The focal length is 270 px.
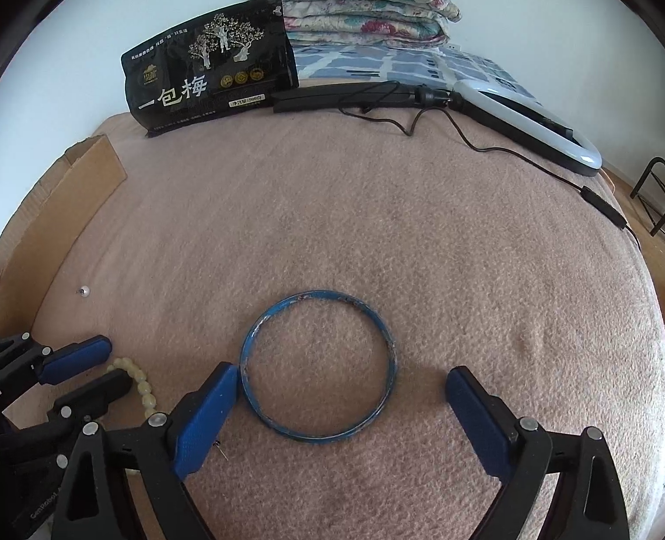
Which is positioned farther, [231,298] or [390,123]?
[390,123]

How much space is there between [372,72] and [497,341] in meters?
0.518

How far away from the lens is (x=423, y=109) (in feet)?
0.872

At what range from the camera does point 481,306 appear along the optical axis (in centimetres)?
12.4

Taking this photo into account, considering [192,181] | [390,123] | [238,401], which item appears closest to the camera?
[238,401]

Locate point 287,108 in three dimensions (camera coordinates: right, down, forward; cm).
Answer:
(-5.0, -17.9, 25.8)

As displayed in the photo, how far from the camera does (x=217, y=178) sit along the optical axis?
7.84 inches

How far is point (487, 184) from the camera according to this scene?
0.604ft

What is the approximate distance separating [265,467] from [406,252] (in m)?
0.128

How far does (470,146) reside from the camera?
0.718ft

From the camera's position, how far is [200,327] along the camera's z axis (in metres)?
0.125

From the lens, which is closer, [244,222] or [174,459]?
[174,459]

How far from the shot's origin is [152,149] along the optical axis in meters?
0.266

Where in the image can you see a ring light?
(532, 125)

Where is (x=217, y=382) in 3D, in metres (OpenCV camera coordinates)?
(-0.044, 0.041, 0.088)

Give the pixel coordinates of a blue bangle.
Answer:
(319, 365)

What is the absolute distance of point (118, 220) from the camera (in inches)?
7.36

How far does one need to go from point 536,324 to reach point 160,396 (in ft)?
0.665

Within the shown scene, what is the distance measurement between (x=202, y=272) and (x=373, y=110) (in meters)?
0.250
